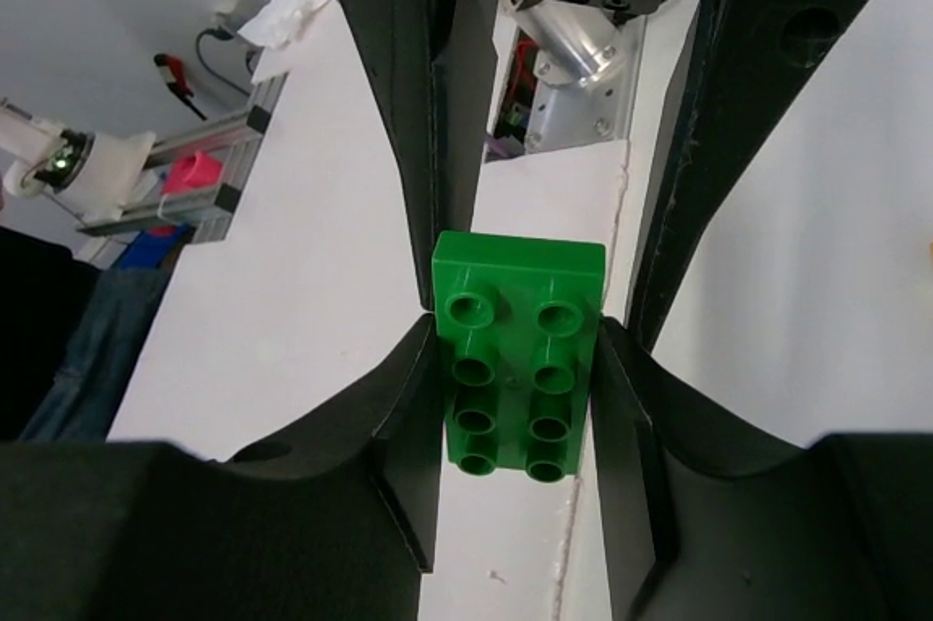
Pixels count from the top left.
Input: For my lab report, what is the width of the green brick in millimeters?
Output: 29
